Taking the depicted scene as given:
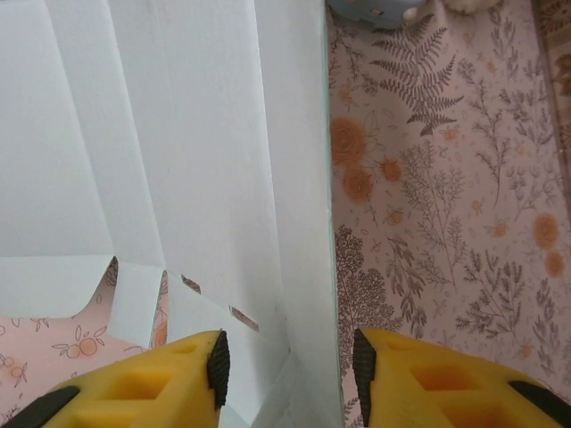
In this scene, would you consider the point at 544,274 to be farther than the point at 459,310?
Yes

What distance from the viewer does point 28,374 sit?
24.5 centimetres

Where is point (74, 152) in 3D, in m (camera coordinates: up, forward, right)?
(0.035, 0.196, -0.121)

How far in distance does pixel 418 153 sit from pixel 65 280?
1.035 ft

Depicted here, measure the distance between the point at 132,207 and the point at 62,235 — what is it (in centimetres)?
5.9

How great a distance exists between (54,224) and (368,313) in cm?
26.1

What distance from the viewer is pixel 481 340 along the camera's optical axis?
0.364 metres

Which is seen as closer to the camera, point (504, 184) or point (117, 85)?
point (117, 85)

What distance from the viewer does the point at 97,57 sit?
0.165 metres

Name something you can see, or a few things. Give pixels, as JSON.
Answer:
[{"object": "box", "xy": [294, 178]}]

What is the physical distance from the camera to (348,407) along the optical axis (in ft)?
1.045

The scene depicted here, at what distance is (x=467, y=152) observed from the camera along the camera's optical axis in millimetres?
364

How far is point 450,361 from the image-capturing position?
7.1 cm

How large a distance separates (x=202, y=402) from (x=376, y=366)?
37 millimetres

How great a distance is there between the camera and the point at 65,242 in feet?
0.705

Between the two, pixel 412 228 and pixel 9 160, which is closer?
pixel 9 160

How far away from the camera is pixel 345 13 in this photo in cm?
30.6

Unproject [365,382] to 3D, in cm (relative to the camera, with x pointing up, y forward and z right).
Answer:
(-4.1, 8.5, 1.9)
